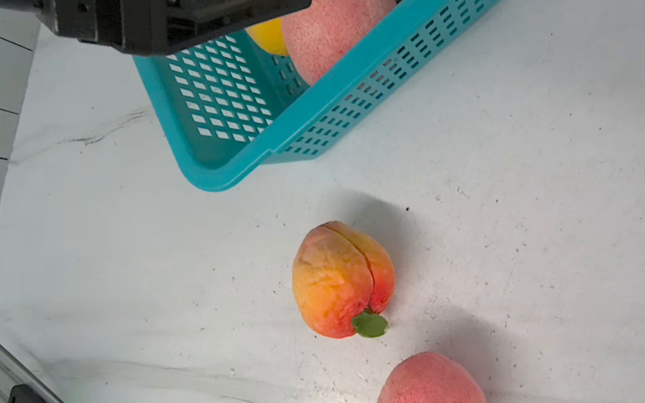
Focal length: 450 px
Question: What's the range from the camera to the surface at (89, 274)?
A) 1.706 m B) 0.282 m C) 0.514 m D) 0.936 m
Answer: C)

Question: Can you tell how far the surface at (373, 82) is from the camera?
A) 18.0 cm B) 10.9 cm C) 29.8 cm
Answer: C)

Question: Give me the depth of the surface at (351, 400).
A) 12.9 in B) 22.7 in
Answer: A)

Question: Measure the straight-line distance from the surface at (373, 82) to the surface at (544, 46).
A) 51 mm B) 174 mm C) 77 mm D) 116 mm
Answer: D)

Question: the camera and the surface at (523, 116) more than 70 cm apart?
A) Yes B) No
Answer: B)

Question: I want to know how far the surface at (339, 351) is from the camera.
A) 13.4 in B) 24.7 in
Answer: A)

